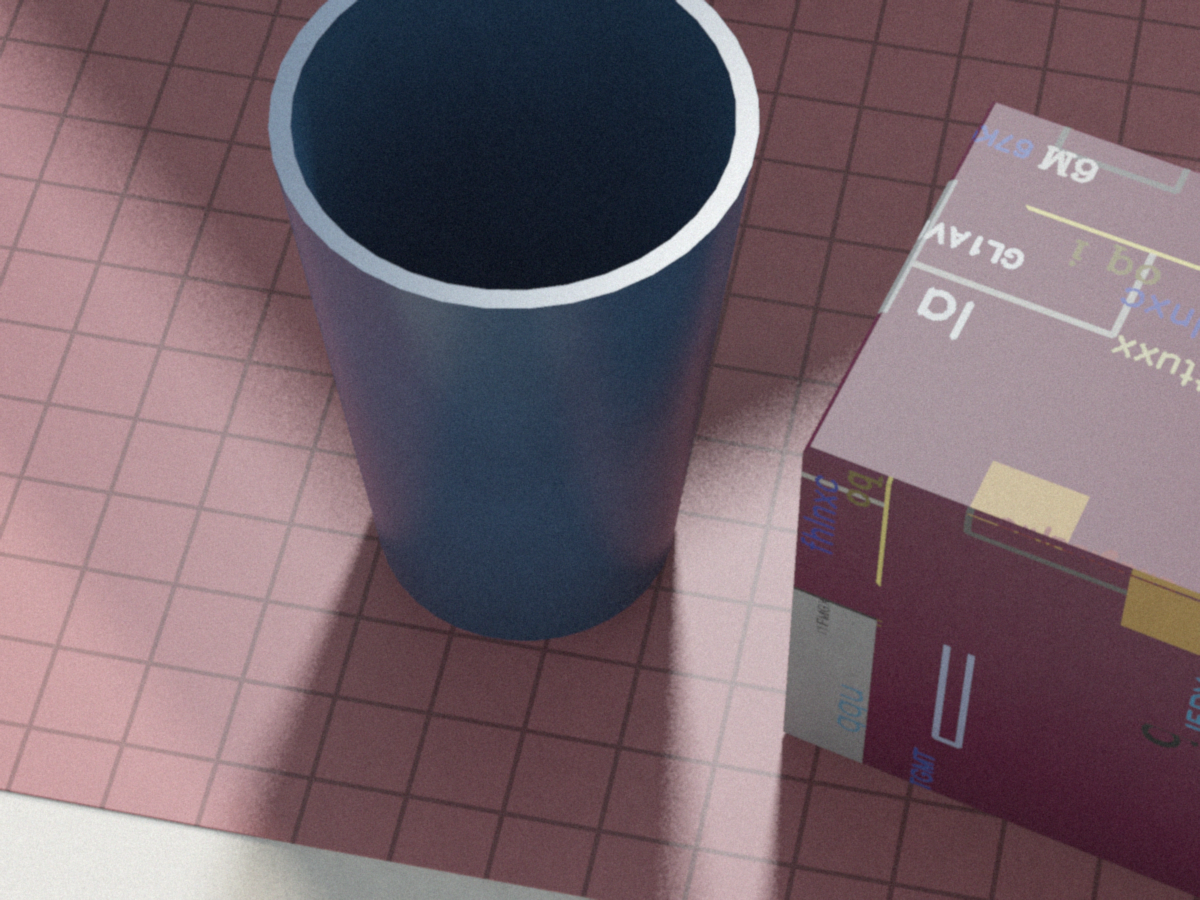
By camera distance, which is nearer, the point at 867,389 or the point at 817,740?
the point at 867,389

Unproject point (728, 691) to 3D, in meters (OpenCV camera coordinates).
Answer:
(0.020, 0.037, 0.586)

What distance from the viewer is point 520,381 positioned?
0.522m

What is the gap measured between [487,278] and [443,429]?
0.060 metres

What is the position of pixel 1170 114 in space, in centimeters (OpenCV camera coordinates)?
(9.8, -5.8, 65.3)

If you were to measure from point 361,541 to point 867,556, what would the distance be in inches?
4.02

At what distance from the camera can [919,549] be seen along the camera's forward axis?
0.526 metres

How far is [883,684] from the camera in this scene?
55.8 cm

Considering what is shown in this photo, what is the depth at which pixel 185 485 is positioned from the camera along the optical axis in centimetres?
60.9

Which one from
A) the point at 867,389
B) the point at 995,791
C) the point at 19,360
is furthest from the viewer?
the point at 19,360

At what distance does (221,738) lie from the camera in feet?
1.908

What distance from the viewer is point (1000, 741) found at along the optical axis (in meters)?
0.555

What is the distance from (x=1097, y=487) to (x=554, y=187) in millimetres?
107

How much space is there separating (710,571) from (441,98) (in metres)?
0.090

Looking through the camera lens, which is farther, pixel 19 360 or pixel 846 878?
pixel 19 360

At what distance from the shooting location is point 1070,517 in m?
0.513

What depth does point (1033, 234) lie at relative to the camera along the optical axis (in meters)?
0.542
